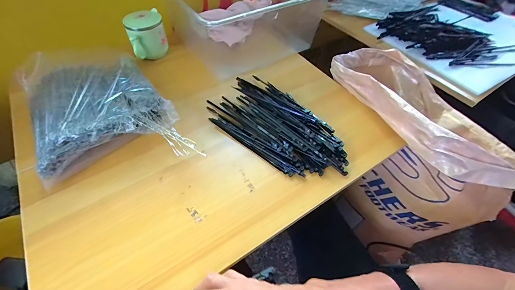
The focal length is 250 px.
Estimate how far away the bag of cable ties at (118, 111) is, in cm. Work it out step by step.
Opposite edges: (37, 174), (194, 142)
Physical span ≈ 27.6 cm
Span in the image = √((194 − 37)² + (174 − 142)²) = 160 px
Distance from the camera = focal length × physical span / span in the image = 250 × 27.6 / 160 = 43.1 cm
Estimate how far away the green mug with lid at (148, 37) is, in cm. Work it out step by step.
Opposite edges: (140, 10), (152, 60)
Physical span ≈ 11.5 cm
Span in the image = √((152 − 140)² + (60 − 10)²) = 51 px
Distance from the camera = focal length × physical span / span in the image = 250 × 11.5 / 51 = 56.4 cm
